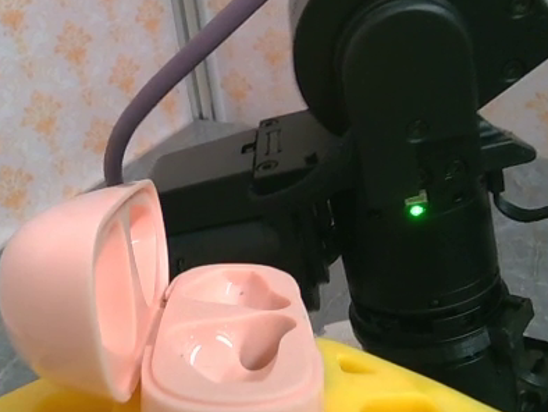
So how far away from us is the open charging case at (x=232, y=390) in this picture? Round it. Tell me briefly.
Depth: 2 inches.
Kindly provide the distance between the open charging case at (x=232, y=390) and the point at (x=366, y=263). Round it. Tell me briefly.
About 6 inches, straight-line.
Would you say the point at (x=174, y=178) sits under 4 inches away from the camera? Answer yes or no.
no
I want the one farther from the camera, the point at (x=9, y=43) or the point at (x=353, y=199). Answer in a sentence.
That's the point at (x=9, y=43).
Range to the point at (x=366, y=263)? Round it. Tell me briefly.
8 inches.
